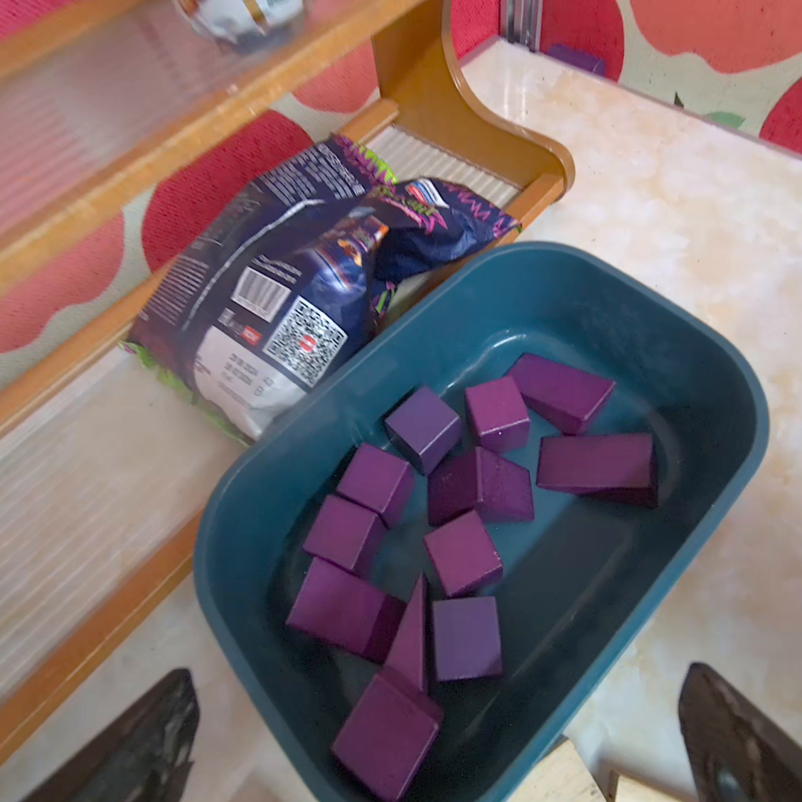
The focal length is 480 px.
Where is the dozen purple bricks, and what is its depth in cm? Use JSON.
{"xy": [463, 553], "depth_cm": 22.4}
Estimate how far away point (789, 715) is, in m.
0.210
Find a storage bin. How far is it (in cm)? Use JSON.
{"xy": [645, 325], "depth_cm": 24.7}
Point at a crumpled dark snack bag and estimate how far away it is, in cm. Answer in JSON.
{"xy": [274, 296], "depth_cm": 24.3}
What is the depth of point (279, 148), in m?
0.424
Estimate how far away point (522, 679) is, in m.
0.222
